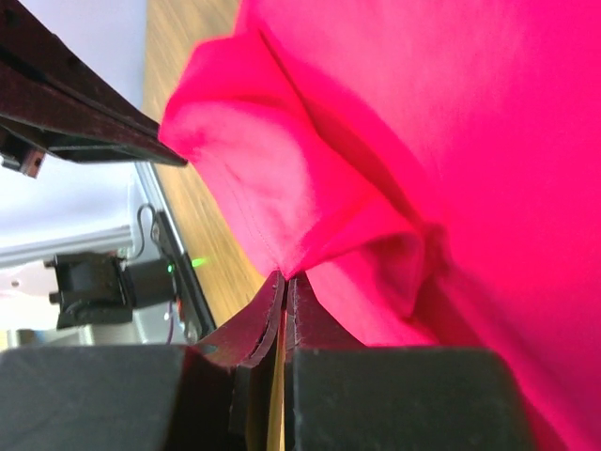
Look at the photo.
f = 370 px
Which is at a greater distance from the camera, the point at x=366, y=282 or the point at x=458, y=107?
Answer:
the point at x=366, y=282
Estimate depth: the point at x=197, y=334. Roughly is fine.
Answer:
around 46 cm
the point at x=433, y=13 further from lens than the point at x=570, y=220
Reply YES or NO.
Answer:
YES
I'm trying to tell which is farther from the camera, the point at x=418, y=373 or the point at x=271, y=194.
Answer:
the point at x=271, y=194
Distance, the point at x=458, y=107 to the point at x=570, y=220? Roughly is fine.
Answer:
around 5 cm
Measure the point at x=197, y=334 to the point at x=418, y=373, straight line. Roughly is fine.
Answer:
around 47 cm
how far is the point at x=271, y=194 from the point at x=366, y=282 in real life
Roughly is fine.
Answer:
around 6 cm
